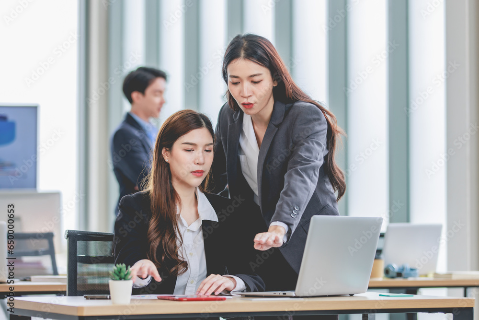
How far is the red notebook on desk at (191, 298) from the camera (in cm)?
415.0
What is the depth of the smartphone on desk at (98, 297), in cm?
424.6
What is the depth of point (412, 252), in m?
6.06
